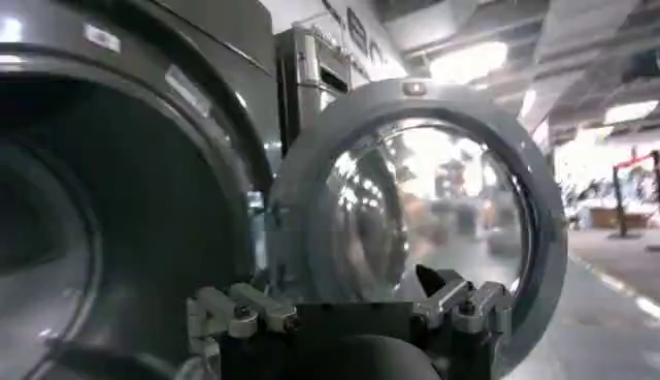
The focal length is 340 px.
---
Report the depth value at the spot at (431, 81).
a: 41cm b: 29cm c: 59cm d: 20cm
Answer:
c
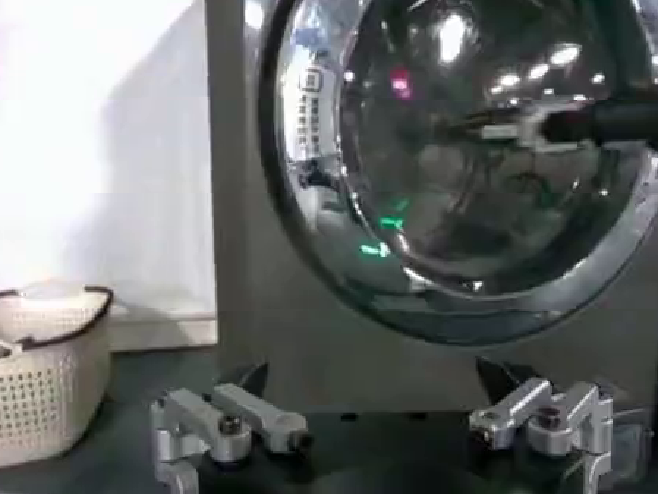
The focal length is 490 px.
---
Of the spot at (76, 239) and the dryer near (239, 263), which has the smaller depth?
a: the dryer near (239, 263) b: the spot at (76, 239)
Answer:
a
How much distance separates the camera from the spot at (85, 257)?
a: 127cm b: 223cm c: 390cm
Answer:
a
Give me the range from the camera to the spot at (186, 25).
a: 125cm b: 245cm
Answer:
a
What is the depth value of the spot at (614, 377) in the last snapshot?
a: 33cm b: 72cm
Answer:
b
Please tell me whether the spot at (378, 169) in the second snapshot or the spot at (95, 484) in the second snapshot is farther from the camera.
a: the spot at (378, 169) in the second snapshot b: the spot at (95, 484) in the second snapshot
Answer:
b
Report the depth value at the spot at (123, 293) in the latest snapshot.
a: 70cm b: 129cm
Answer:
b
